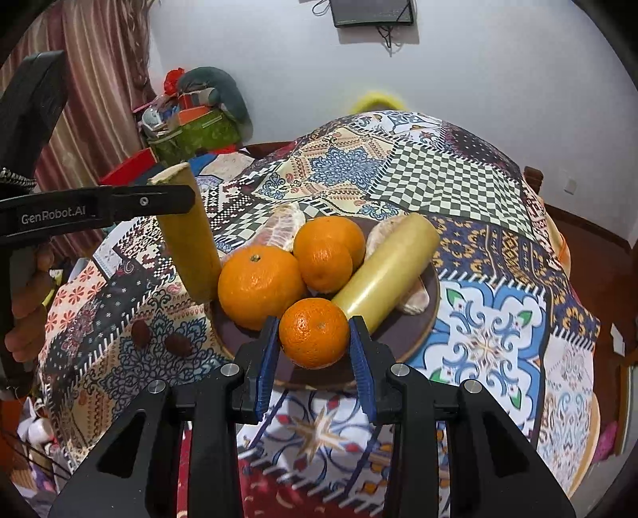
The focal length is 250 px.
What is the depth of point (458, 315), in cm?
17.2
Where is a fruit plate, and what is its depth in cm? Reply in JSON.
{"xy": [402, 331], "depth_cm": 16.0}
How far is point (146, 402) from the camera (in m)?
0.05
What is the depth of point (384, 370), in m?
0.08
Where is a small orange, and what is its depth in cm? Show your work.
Position in the image: (313, 328)
Edge pixels: (281, 343), (347, 322)
Span in the image = √((347 − 281)² + (343 − 322)²) = 69 px
Actual span ≈ 3.1 cm
Depth = focal length × actual span / span in the image = 250 × 3.1 / 69 = 11.2 cm
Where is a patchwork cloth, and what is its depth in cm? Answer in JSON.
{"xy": [510, 326], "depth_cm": 15.5}
